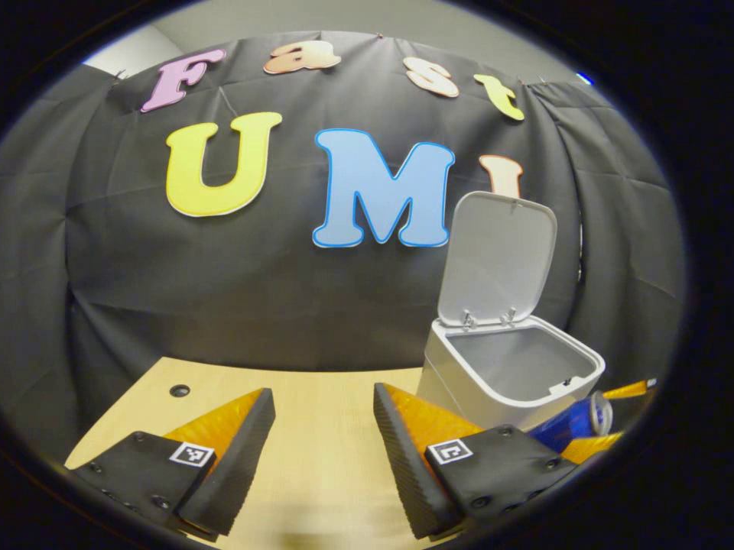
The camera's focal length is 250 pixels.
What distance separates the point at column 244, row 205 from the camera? about 51.0 centimetres
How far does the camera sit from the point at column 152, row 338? about 50.0 centimetres
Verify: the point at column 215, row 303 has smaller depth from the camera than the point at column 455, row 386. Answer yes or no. no
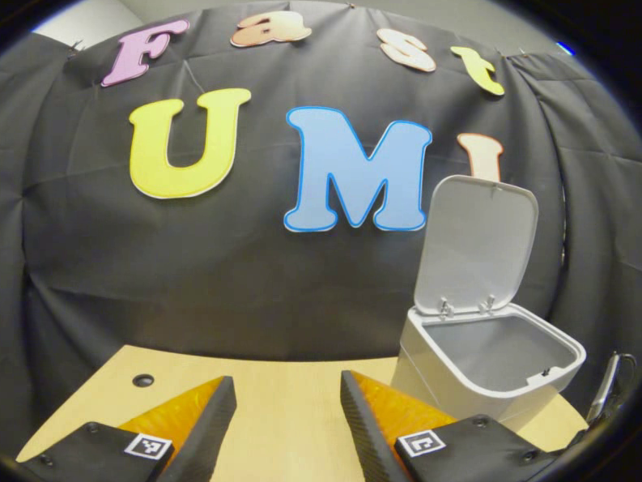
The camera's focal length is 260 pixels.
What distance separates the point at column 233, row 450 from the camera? about 29.0 centimetres
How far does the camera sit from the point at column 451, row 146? about 64.6 centimetres
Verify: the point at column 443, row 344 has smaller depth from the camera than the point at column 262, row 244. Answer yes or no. yes
